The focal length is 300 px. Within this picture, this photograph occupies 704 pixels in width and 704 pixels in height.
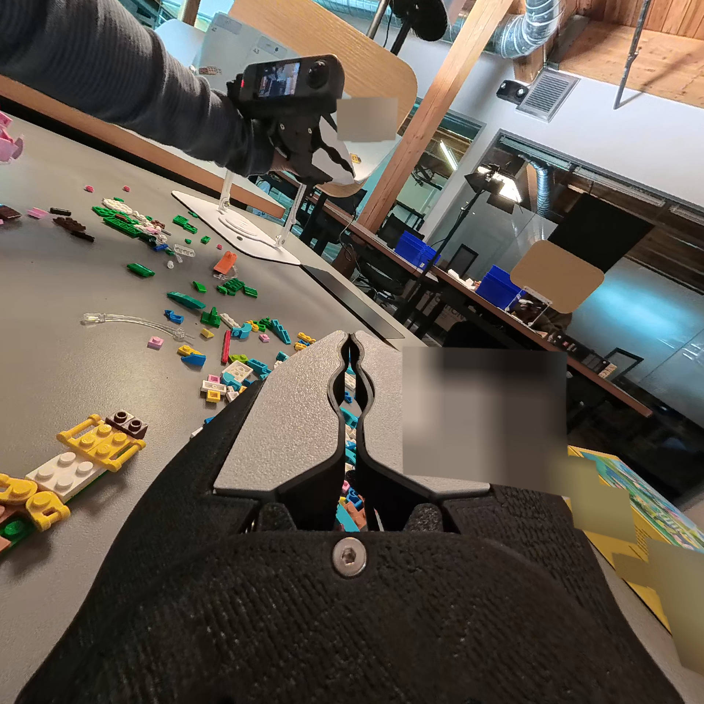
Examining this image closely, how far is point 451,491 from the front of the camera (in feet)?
0.208

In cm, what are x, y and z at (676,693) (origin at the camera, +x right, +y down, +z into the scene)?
(4.4, 4.6, 4.0)

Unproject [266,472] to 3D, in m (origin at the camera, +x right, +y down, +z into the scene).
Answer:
(-0.019, 0.027, 0.066)

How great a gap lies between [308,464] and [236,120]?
1.345 ft

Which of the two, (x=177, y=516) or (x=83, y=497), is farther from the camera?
(x=83, y=497)

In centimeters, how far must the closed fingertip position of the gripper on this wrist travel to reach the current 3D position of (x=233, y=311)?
21.6

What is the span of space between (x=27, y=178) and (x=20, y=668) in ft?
1.408

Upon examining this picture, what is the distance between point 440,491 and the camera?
0.208ft

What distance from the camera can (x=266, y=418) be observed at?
0.080 metres

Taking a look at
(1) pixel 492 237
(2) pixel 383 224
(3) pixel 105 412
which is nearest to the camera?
(3) pixel 105 412

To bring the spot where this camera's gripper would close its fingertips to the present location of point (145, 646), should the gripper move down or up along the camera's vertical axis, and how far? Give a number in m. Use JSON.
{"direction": "down", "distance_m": 0.050}

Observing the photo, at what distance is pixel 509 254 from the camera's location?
348.5cm

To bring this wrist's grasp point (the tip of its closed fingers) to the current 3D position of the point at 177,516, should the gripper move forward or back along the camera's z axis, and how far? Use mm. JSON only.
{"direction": "back", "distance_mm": 85}

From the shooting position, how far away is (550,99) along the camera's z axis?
3110 millimetres

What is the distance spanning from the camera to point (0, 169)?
29.4 cm

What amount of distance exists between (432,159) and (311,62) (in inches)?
178.90

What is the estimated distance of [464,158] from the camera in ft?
11.955

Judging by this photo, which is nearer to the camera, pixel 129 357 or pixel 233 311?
pixel 129 357

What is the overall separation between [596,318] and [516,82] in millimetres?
2679

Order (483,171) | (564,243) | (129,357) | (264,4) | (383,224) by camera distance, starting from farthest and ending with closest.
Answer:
(383,224) > (483,171) > (564,243) > (264,4) > (129,357)

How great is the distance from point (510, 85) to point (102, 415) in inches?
183.32

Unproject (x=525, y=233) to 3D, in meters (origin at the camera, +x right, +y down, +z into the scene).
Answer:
(1.985, -1.356, 3.377)

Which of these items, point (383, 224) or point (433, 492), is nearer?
point (433, 492)

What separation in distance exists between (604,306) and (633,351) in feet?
1.696

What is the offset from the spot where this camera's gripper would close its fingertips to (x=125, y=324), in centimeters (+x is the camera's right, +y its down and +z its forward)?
(-16.7, -1.0, 7.4)

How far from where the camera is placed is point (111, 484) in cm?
13.4

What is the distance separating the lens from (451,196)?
12.281ft
